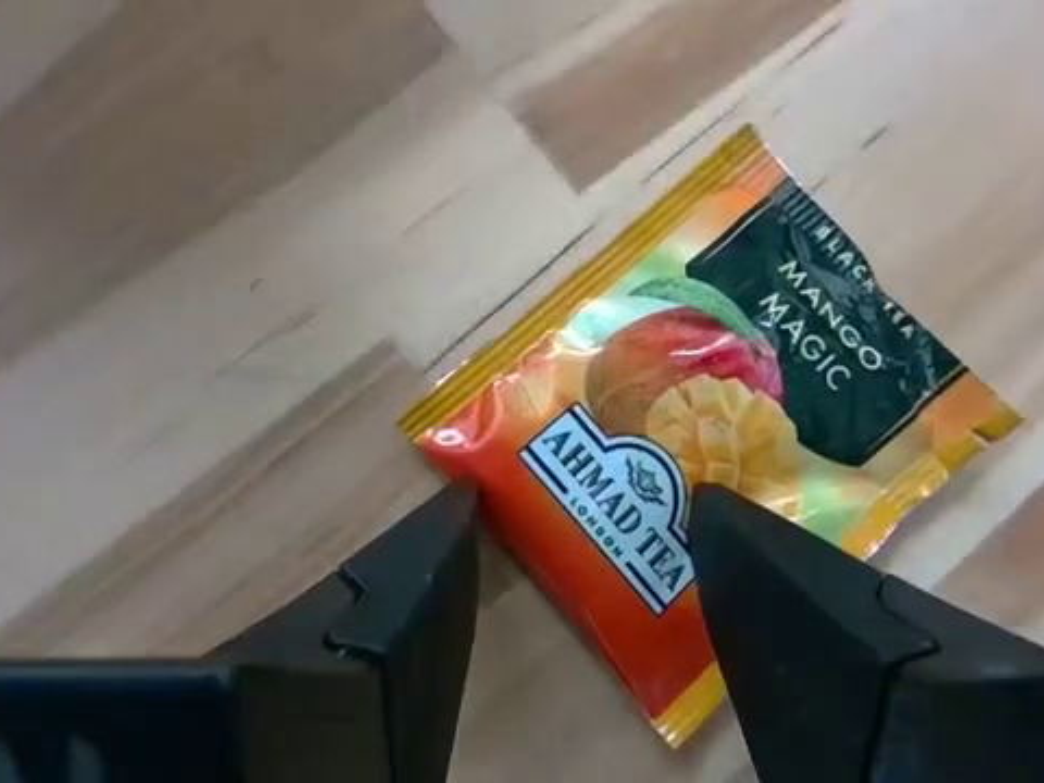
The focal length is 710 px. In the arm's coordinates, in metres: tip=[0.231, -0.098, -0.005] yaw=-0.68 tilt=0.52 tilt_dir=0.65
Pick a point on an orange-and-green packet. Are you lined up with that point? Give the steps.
Orange-and-green packet: at (714, 446)
Spot straight below the gripper: (598, 520)
Gap right in the picture ~ 0.017 m
Gap up in the picture ~ 0.011 m
Picture right, in the arm's axes = (cos(yaw), sin(yaw)) = (cos(-0.68), sin(-0.68)) = (0.778, -0.629)
Picture up, in the arm's axes = (-sin(yaw), cos(yaw)) = (0.629, 0.778)
Move = gap right * picture right + gap up * picture up = 0.017 * (0.778, -0.629) + 0.011 * (0.629, 0.778) = (0.020, -0.002) m
New position = tip + move = (0.231, -0.098) + (0.020, -0.002) = (0.251, -0.100) m
Length of the move = sqrt(0.020**2 + (-0.002)**2) = 0.02010 m
Lined up (within 0.02 m)? 0.02010 >= 0.02, so no
